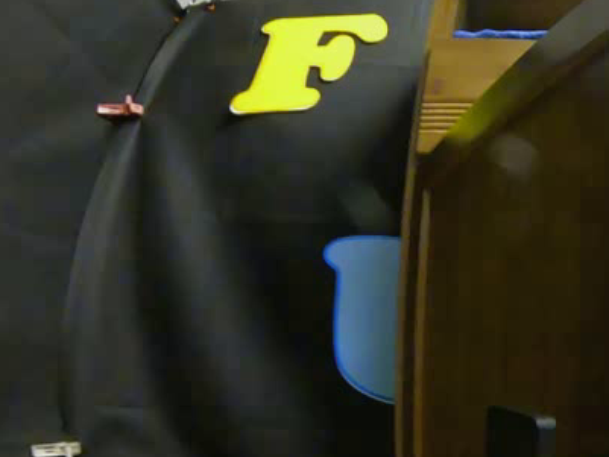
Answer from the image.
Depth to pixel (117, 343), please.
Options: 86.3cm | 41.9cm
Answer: 86.3cm
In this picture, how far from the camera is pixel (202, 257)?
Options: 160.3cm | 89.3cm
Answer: 89.3cm
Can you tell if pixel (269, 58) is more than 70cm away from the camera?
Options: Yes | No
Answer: Yes
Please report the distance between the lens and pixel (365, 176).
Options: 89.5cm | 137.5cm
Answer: 89.5cm
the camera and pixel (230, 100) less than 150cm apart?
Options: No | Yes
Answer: Yes
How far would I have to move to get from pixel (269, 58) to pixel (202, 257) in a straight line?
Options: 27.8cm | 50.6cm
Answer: 50.6cm
